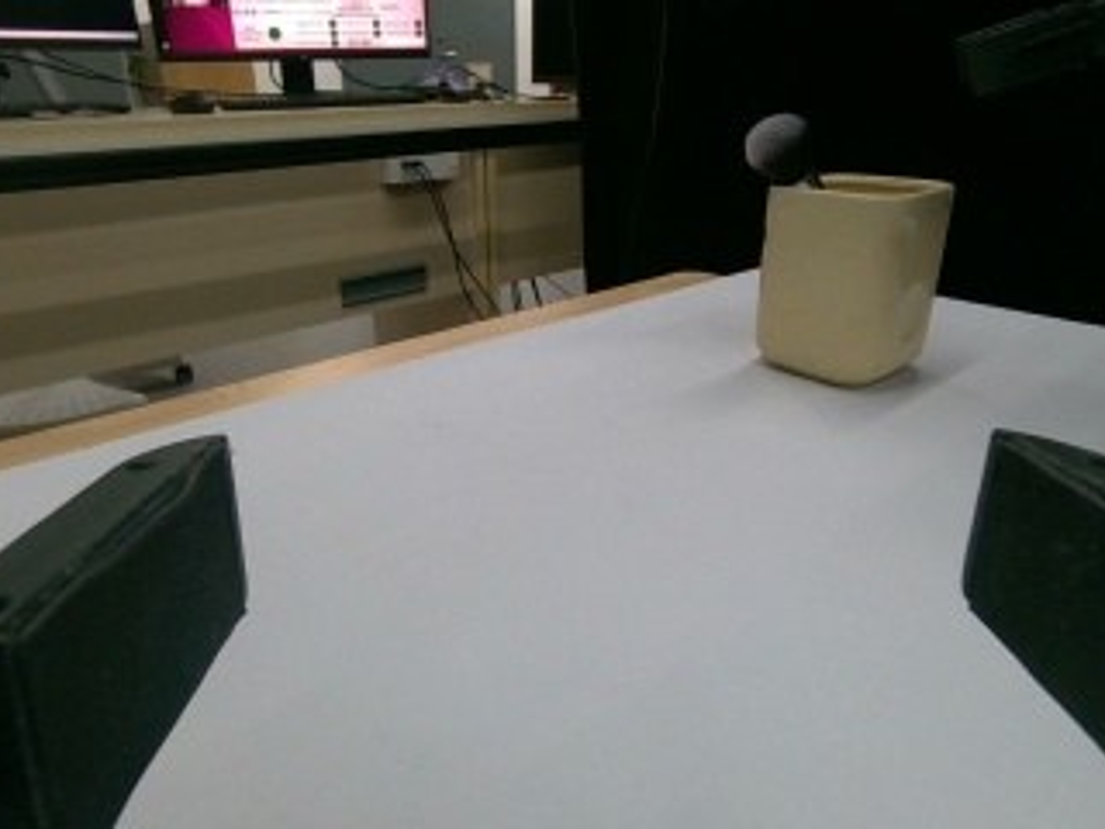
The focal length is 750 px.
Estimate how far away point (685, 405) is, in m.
0.41
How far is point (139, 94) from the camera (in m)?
1.84
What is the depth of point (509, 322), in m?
0.63
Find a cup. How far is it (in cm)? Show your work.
Location: (854, 233)
Edge pixels: (760, 267), (935, 289)
Apparent size = sqrt((935 - 760)^2 + (289 - 267)^2) = 176 px
Real size ≈ 9.7 cm
Distance from the camera = focal length * real size / apparent size = 750 * 9.7 / 176 = 41.3 cm
